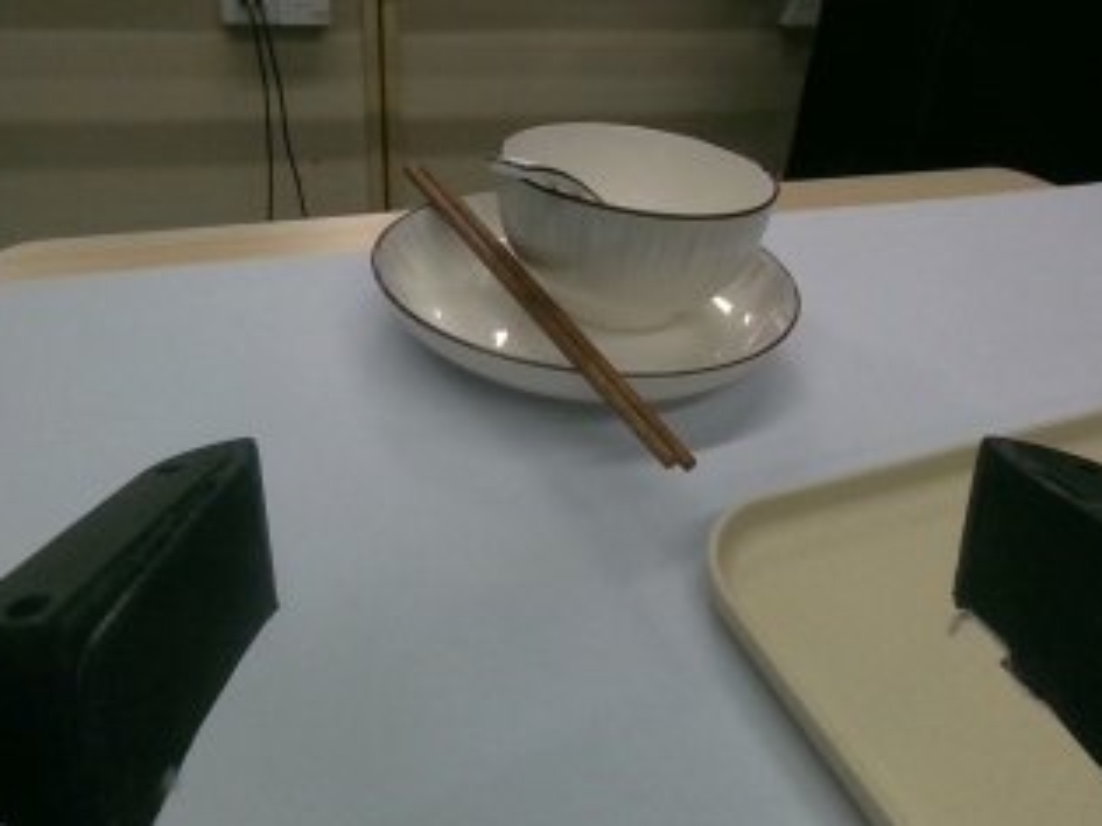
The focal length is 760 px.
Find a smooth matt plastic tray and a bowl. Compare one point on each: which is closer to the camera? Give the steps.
Smooth matt plastic tray: at (956, 761), depth ≈ 18.5 cm
Bowl: at (634, 257), depth ≈ 27.8 cm
Comparison: 18.5 < 27.8
Answer: smooth matt plastic tray
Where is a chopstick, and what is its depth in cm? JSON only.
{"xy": [669, 449], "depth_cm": 22.6}
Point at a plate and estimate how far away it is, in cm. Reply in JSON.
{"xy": [753, 327], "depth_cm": 32.5}
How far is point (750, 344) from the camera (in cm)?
31.3
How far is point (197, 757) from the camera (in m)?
0.17
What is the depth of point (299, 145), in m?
1.41
